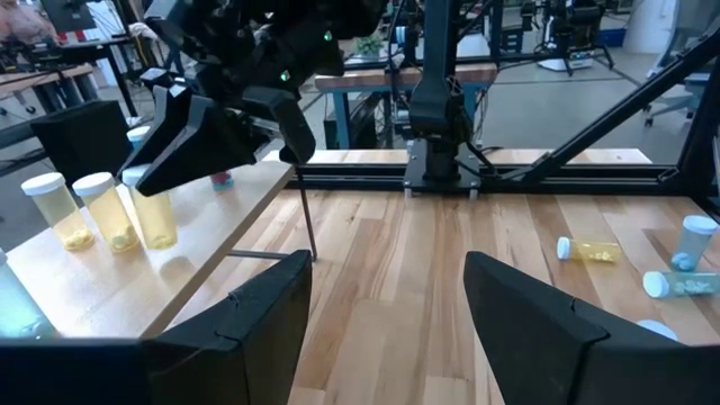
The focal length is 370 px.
Q: How far is the yellow medicine bottle at (153, 212) in front of your fingers, counting only the direction they point? Tell me briefly.
A: 15.6cm or so.
Q: Would a move to the left bring the gripper in line with the yellow medicine bottle at (153, 212)?
A: yes
